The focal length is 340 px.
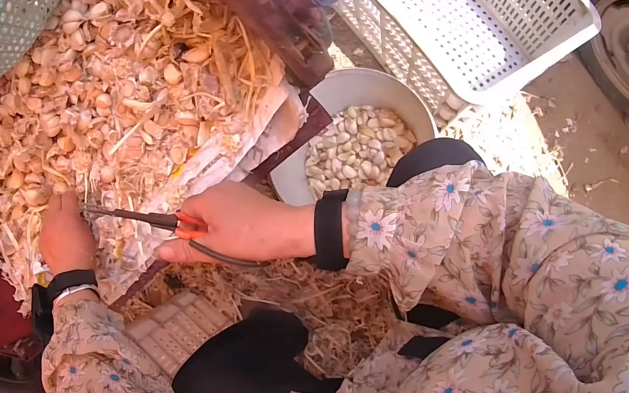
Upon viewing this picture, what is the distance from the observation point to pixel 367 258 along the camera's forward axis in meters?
0.255

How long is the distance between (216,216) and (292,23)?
16.2 cm

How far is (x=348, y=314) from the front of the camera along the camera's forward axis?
718 mm

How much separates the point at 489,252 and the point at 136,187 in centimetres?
37.7

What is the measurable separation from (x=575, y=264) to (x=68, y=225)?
0.481 meters

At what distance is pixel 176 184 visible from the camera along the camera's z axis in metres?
0.362

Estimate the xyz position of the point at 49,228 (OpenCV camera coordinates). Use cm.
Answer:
(-32.2, 3.5, 31.9)

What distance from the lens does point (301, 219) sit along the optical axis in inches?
10.55

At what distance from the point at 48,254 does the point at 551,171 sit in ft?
3.241

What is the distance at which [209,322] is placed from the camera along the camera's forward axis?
69.2 centimetres

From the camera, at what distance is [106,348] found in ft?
0.808

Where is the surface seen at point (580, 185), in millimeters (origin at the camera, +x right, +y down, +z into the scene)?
(684, -39, 676)

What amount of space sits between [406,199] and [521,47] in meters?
0.742

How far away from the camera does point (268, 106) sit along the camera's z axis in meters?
0.325

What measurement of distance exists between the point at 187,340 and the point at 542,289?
0.611 meters

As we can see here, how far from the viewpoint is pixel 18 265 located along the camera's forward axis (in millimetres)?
347

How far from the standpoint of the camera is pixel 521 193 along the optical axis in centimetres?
22.5

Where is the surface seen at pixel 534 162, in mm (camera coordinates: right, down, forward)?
(531, -90, 693)
